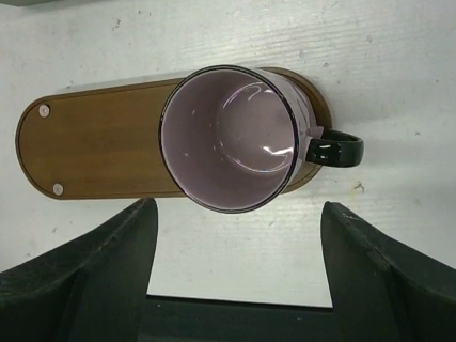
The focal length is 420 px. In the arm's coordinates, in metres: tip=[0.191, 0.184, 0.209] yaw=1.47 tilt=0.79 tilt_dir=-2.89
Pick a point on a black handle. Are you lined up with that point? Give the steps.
Black handle: at (336, 150)
Spot straight below the gripper: (295, 168)
Offset right in the picture ≈ 0.022 m
Offset up in the picture ≈ 0.010 m
Picture right, in the arm's axes = (cos(yaw), sin(yaw)) = (cos(1.47), sin(1.47)) = (0.101, 0.995)
Picture up, in the arm's axes = (-sin(yaw), cos(yaw)) = (-0.995, 0.101)
Move = offset right · picture right + offset up · picture up = 0.022 · (0.101, 0.995) + 0.010 · (-0.995, 0.101) = (-0.008, 0.023) m
Target = tip + move = (0.191, 0.184) + (-0.008, 0.023) = (0.183, 0.207) m
Distance to move = √((-0.008)² + 0.023²) = 0.024 m
Lined up (within 0.02 m)? 0.024 ≥ 0.02, so no
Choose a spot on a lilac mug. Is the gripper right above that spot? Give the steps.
Lilac mug: at (239, 131)
Spot straight below the gripper: (295, 168)
Offset right in the picture ≈ -0.063 m
Offset up in the picture ≈ 0.013 m
Picture right, in the arm's axes = (cos(yaw), sin(yaw)) = (cos(1.47), sin(1.47)) = (0.101, 0.995)
Picture up, in the arm's axes = (-sin(yaw), cos(yaw)) = (-0.995, 0.101)
Move = offset right · picture right + offset up · picture up = -0.063 · (0.101, 0.995) + 0.013 · (-0.995, 0.101) = (-0.019, -0.061) m
Target = tip + move = (0.191, 0.184) + (-0.019, -0.061) = (0.172, 0.123) m
Distance to move = √((-0.019)² + (-0.061)²) = 0.064 m
Lined up (within 0.02 m)? 0.064 ≥ 0.02, so no
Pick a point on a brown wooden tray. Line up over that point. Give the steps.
Brown wooden tray: at (92, 150)
Spot straight below the gripper: (295, 168)
Offset right in the picture ≈ -0.207 m
Offset up in the picture ≈ -0.009 m (measured in the arm's xy plane; from this camera angle, the point appears above the landing spot)
Picture right, in the arm's axes = (cos(yaw), sin(yaw)) = (cos(1.47), sin(1.47)) = (0.101, 0.995)
Picture up, in the arm's axes = (-sin(yaw), cos(yaw)) = (-0.995, 0.101)
Move = offset right · picture right + offset up · picture up = -0.207 · (0.101, 0.995) + (-0.009) · (-0.995, 0.101) = (-0.012, -0.207) m
Target = tip + move = (0.191, 0.184) + (-0.012, -0.207) = (0.179, -0.023) m
Distance to move = √((-0.012)² + (-0.207)²) = 0.207 m
Already lined up (within 0.02 m)? 0.207 ≥ 0.02, so no
